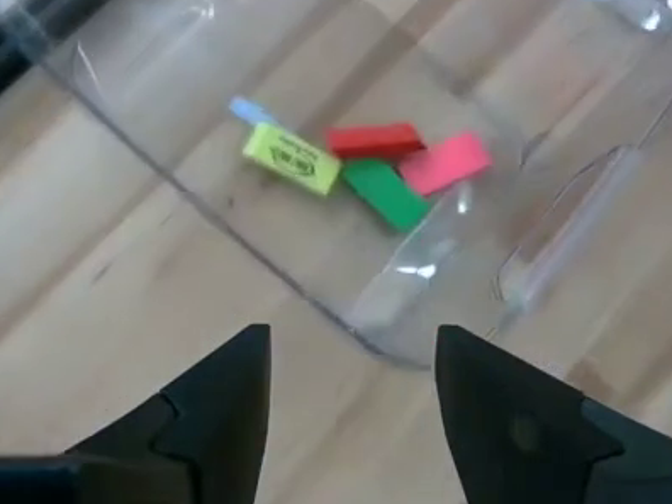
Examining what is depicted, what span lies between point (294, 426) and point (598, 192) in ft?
0.69

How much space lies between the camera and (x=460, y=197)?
30.3cm

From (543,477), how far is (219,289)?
232mm

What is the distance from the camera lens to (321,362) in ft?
0.92

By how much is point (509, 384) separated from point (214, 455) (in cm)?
4.3

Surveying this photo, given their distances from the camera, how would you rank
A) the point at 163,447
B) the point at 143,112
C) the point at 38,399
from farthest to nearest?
1. the point at 143,112
2. the point at 38,399
3. the point at 163,447

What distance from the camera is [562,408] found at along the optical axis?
0.07 metres

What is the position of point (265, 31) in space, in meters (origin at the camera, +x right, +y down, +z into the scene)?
(-0.040, -0.124, 0.309)

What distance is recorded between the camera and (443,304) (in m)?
0.29

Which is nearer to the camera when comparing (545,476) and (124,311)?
(545,476)

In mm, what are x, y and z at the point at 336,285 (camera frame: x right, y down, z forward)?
(0, 18, 289)

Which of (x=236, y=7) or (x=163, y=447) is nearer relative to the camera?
(x=163, y=447)

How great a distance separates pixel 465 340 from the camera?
0.10 m

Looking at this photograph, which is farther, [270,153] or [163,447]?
[270,153]

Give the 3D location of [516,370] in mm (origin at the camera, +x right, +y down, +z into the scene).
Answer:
(27, 18, 84)

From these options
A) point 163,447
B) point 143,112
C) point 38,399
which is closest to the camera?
point 163,447

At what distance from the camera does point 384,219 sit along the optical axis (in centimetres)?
29.7

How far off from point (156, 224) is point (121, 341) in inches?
2.48

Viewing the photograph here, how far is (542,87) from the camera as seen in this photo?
12.54 inches

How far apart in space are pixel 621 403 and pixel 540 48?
20.2 centimetres

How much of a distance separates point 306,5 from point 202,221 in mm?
138

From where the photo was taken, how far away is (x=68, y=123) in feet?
0.95

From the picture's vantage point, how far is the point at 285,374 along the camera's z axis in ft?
0.92
